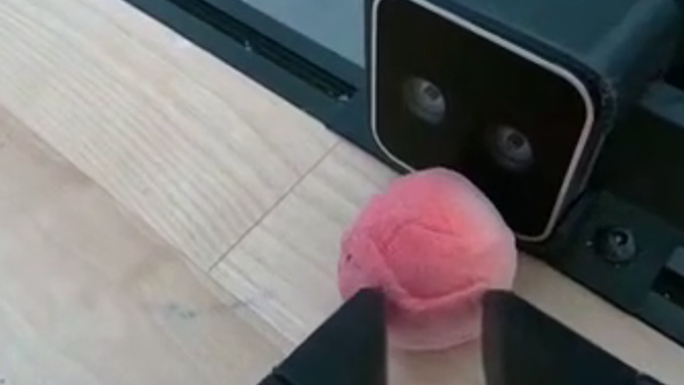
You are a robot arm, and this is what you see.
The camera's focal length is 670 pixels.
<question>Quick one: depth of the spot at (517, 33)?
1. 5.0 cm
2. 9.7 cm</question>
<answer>2</answer>
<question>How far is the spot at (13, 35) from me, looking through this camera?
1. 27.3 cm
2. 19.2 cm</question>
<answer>2</answer>
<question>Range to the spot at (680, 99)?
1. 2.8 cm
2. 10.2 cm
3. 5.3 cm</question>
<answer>2</answer>
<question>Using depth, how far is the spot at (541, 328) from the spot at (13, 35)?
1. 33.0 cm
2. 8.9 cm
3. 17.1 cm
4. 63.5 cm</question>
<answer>3</answer>
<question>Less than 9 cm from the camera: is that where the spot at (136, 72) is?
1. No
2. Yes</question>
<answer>1</answer>
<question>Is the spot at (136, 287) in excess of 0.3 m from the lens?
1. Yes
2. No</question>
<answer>2</answer>
